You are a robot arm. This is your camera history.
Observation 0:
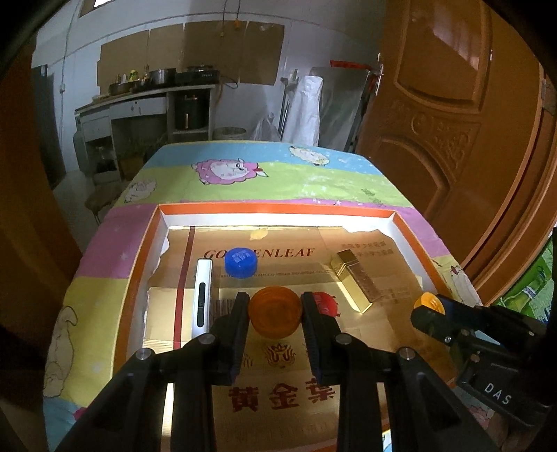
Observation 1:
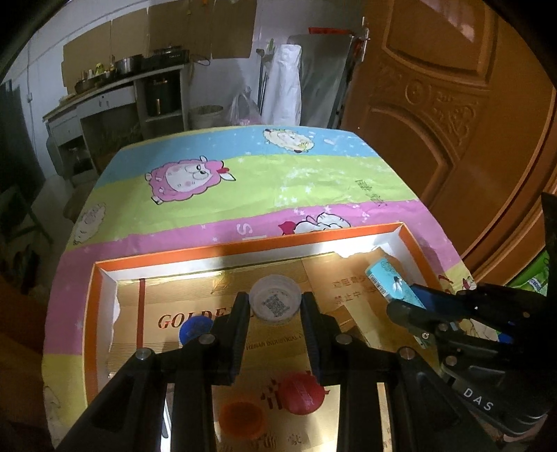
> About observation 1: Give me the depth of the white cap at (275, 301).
0.11 metres
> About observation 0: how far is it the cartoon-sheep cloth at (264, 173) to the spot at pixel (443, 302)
0.32 metres
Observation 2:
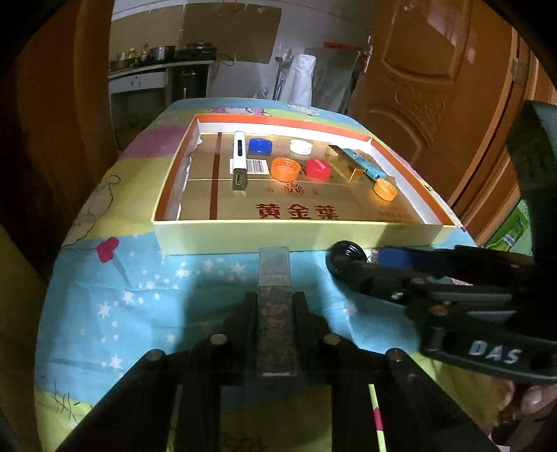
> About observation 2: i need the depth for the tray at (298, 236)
0.14 metres
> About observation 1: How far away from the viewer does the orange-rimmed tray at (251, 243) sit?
0.17 metres
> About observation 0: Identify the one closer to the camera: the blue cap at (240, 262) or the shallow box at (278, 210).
The blue cap
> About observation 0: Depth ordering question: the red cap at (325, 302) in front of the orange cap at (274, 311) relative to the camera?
No
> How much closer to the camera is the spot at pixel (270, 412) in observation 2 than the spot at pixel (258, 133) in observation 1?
0.28 metres
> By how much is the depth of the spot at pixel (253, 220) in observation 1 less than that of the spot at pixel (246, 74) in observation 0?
1.23 metres
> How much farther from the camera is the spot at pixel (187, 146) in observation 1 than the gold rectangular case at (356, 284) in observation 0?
0.14 metres
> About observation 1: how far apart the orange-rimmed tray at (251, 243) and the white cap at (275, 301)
0.06 metres
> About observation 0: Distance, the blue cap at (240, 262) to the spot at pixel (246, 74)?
2.00 metres
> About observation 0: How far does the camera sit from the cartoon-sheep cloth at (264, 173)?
0.35 metres
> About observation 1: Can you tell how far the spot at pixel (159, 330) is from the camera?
0.14 metres
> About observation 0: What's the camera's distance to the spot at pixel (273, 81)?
1.55 metres
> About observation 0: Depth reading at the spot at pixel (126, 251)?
0.19 metres
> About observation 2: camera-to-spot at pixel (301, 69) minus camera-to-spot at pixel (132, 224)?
0.91 metres
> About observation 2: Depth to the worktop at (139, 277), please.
0.12 metres
